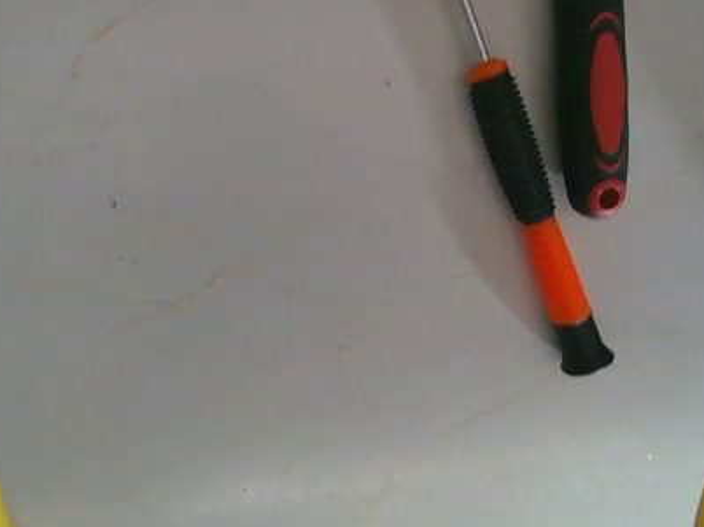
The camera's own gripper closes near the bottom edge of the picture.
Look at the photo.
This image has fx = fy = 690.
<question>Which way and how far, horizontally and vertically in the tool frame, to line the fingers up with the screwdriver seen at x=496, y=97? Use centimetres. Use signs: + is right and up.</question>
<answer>[4.0, 2.9]</answer>
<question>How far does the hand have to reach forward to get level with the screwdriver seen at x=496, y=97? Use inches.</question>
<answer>4.5</answer>
